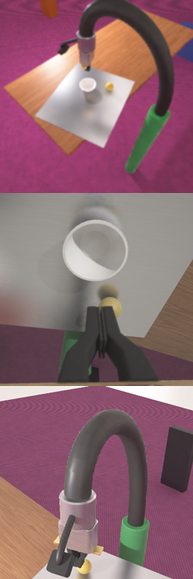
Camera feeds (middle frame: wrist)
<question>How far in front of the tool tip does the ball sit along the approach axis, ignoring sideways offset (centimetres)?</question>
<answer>10.0</answer>
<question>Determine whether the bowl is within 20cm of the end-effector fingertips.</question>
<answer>Yes.</answer>
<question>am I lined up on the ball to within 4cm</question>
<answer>No.</answer>
